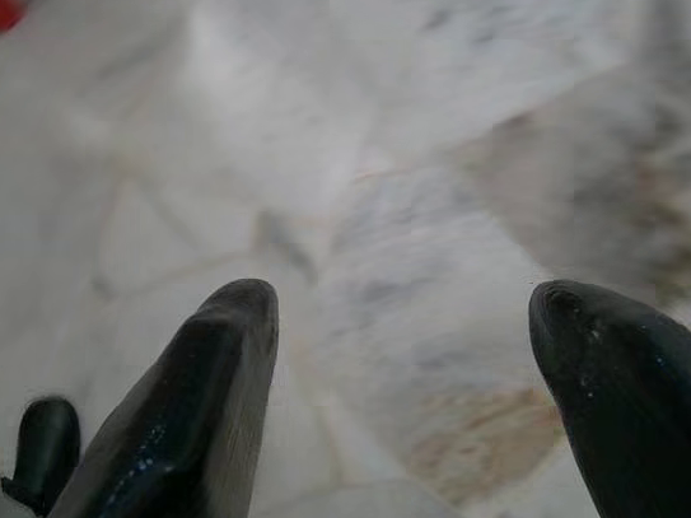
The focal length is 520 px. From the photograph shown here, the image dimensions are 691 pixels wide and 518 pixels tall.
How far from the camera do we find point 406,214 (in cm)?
75.8

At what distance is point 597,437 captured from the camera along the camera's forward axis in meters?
0.078

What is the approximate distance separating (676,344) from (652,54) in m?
1.017

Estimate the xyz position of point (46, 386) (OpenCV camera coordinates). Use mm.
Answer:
(-389, 165, 653)

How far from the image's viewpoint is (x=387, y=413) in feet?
2.238

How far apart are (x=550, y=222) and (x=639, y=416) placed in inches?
32.27

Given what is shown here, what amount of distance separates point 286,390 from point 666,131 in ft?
2.484

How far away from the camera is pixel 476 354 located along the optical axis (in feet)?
2.318

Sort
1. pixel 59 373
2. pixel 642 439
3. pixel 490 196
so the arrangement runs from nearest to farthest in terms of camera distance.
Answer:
pixel 642 439 → pixel 59 373 → pixel 490 196

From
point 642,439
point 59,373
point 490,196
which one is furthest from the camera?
point 490,196

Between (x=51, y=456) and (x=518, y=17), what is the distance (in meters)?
0.947

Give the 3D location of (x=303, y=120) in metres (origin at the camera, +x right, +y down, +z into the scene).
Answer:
(-0.066, -0.218, 0.808)

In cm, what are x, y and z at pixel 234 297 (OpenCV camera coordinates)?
(-1.8, 0.6, 8.3)

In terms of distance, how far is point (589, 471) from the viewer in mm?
82

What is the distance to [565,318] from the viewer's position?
0.279ft

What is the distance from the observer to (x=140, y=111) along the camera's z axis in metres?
0.827

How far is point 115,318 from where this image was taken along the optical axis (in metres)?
0.682

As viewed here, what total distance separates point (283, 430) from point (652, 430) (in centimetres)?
64.4

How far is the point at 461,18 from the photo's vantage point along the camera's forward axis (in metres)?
0.865

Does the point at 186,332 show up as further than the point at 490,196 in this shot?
No

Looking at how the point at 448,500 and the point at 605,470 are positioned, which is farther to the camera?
the point at 448,500

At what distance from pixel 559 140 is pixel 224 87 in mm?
557
